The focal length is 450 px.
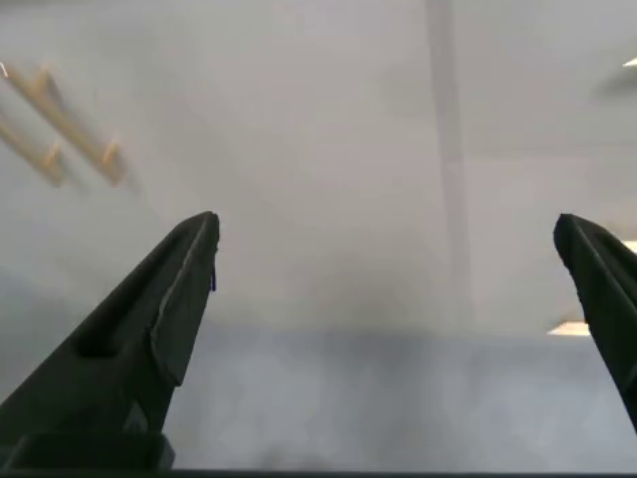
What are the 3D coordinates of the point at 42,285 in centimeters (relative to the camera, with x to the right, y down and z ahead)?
(-48.8, 8.3, 83.6)

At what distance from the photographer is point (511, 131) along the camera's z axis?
0.370 m

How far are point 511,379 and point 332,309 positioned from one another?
0.348 metres

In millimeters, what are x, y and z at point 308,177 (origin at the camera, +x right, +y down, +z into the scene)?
(-9, -63, 460)

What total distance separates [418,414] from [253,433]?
318 mm

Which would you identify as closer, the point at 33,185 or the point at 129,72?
the point at 129,72

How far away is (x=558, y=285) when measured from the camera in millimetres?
569

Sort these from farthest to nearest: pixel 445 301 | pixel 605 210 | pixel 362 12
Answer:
pixel 445 301 > pixel 605 210 > pixel 362 12

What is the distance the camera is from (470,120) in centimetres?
36.6

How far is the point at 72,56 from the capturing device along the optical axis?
385 mm

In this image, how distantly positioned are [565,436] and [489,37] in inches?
26.40

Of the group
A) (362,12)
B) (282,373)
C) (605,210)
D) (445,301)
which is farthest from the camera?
(282,373)

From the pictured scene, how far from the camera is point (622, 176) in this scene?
1.294 feet

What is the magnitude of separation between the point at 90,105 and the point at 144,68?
3.32 inches

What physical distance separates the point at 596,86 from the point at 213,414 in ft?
2.846

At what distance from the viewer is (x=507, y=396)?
2.464 feet

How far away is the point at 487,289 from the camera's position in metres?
0.605

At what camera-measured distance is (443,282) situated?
0.597 meters

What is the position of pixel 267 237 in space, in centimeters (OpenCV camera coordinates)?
(-6.3, -0.2, 57.3)

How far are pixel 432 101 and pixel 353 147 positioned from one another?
0.087 m

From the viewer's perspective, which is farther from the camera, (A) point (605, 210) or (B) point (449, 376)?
(B) point (449, 376)

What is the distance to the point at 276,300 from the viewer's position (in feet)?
2.407
